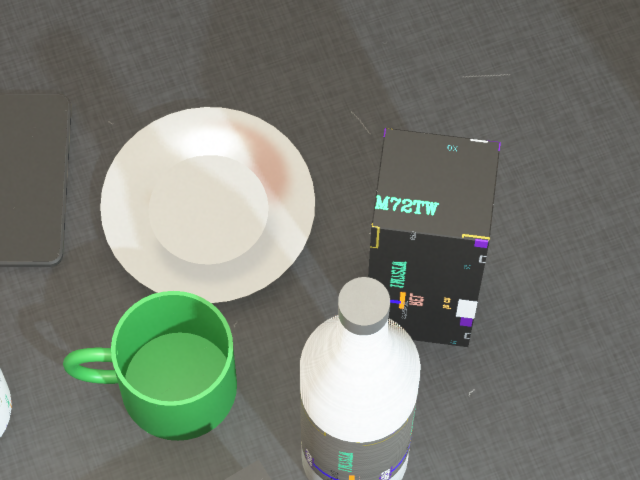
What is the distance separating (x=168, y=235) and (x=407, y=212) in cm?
26.5

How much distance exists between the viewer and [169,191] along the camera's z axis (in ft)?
5.066

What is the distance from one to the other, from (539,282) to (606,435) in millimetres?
125

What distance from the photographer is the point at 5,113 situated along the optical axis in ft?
5.132

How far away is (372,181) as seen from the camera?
5.092ft

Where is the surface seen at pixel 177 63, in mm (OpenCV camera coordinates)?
(-110, -136, 1591)

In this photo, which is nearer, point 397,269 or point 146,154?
point 397,269

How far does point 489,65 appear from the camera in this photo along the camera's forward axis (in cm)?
159.1

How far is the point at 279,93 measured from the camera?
5.186ft

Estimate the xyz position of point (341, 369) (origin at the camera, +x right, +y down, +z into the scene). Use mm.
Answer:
(13, 79, 1253)

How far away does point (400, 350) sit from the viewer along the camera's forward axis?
1268mm

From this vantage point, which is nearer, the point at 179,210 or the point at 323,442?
the point at 323,442

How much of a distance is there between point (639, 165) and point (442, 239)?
29.0 cm

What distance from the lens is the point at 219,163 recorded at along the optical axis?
5.096 feet

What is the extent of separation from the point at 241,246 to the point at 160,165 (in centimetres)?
8.9

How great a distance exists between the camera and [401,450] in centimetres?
138.0

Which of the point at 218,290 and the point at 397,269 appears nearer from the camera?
the point at 397,269
